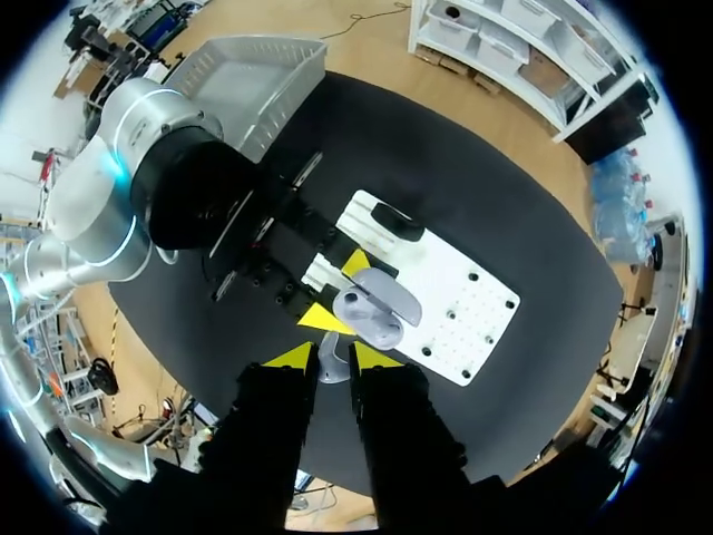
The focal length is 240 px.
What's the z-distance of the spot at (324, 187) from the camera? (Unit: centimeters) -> 32.5
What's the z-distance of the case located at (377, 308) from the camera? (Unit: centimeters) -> 13.9
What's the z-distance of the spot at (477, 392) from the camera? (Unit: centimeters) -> 28.6
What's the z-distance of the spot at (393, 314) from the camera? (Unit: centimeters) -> 13.7
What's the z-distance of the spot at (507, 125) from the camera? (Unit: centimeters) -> 98.1
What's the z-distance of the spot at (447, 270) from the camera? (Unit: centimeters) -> 29.5
